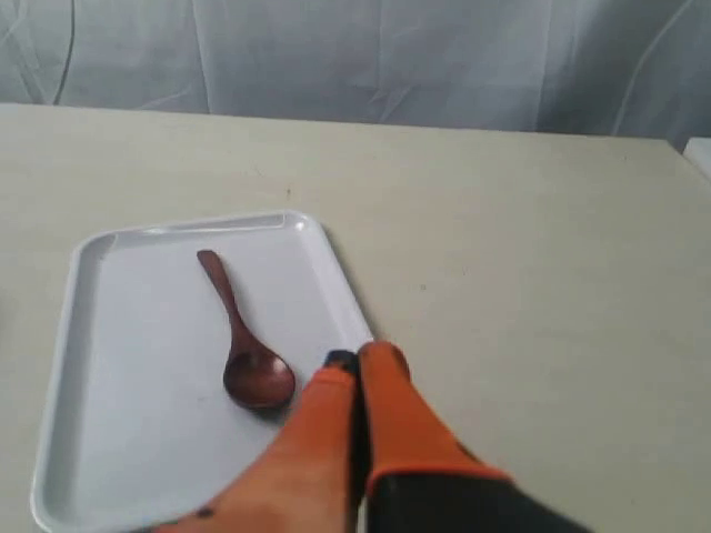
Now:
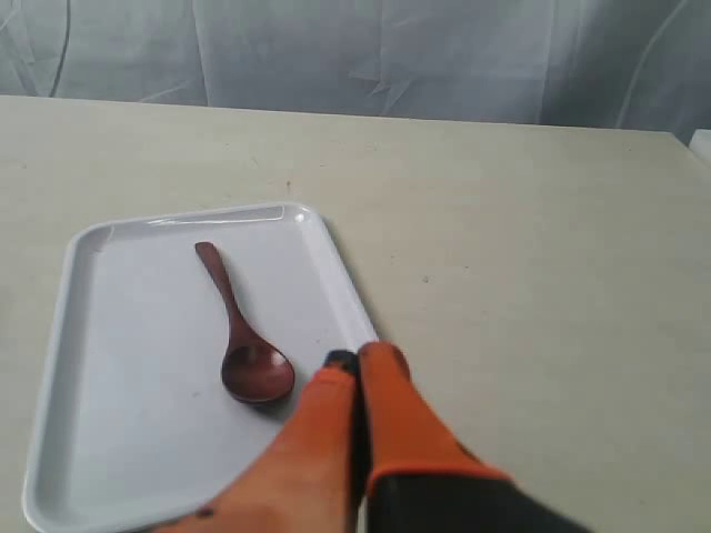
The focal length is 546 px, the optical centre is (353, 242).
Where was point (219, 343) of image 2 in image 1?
[221, 350]
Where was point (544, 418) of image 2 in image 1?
[538, 423]
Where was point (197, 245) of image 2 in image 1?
[199, 253]
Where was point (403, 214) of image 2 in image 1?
[402, 222]
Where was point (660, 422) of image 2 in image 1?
[650, 427]
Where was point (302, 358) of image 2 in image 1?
[302, 365]
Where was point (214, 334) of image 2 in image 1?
[217, 341]
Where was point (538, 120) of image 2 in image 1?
[534, 127]
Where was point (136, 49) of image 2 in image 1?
[138, 56]
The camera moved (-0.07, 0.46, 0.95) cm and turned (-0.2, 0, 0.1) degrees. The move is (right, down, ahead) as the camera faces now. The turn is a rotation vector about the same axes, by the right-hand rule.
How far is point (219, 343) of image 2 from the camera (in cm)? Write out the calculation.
Same point in image 1: (221, 350)
Lens distortion: small
Without the rotation = (221, 350) rotated by (0.2, 0, -0.1) degrees = (221, 348)
Parallax in y = 348 - 343 = 5 px, too small to triangulate
Estimated depth ≈ 36.0 cm
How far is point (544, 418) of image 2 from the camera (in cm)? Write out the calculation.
Same point in image 1: (538, 423)
Lens distortion: small
Without the rotation = (538, 423) rotated by (0.2, 0, -0.1) degrees = (538, 421)
Parallax in x = 538 - 544 = -6 px, too small to triangulate
Estimated depth ≈ 33.2 cm
